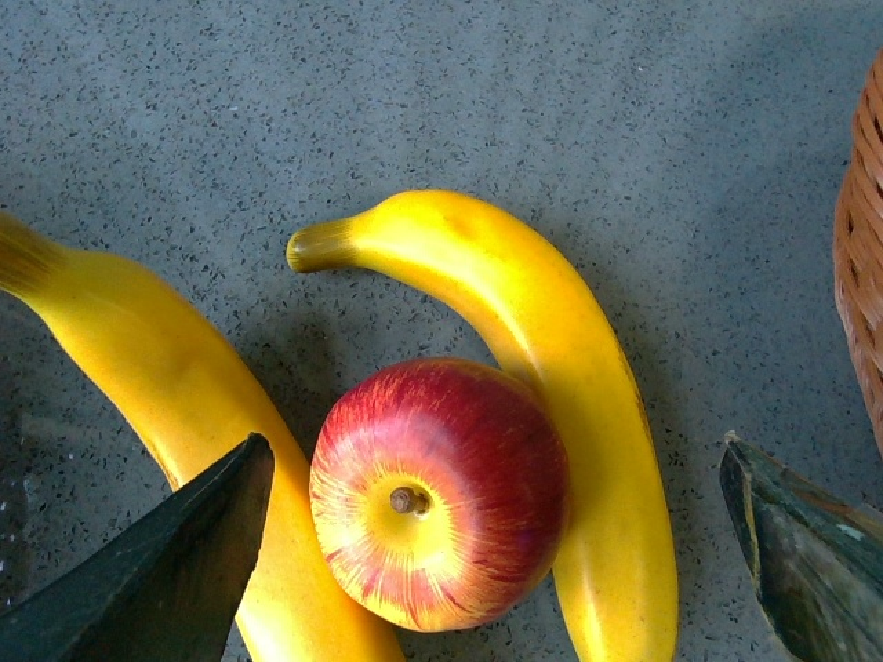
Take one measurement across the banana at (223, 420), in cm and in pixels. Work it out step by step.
True size ≈ 3.7 cm
Edge pixels: (160, 464), (264, 393)
Apparent size = sqrt((264 - 160)^2 + (464 - 393)^2) = 126 px
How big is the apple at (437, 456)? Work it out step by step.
True size ≈ 6.7 cm
Edge pixels: (432, 357), (446, 629)
Apparent size = sqrt((446 - 432)^2 + (629 - 357)^2) = 272 px
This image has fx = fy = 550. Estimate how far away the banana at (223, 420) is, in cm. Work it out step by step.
Distance from the camera = focal length * true size / apparent size = 550 * 3.7 / 126 = 16.2 cm
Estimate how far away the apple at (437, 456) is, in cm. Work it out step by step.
Distance from the camera = focal length * true size / apparent size = 550 * 6.7 / 272 = 13.5 cm
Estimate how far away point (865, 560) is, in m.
0.069
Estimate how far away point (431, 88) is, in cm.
26.0
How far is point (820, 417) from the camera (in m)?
0.218
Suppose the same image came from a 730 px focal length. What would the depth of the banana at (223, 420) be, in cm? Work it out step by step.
Distance from the camera = focal length * true size / apparent size = 730 * 3.7 / 126 = 21.4 cm
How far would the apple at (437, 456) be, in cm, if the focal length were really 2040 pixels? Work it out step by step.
Distance from the camera = focal length * true size / apparent size = 2040 * 6.7 / 272 = 50.2 cm
